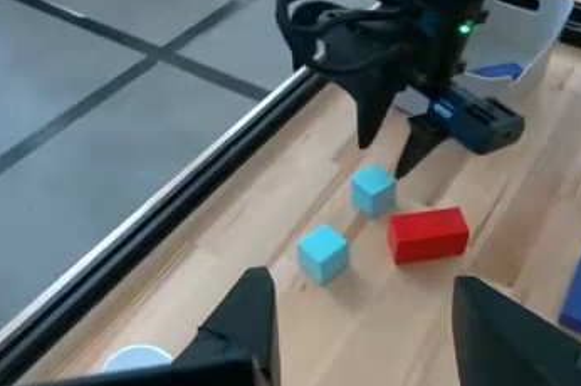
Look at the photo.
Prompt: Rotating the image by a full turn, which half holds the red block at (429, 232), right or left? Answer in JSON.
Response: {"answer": "right"}

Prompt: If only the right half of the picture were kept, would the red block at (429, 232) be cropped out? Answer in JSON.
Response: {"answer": "no"}

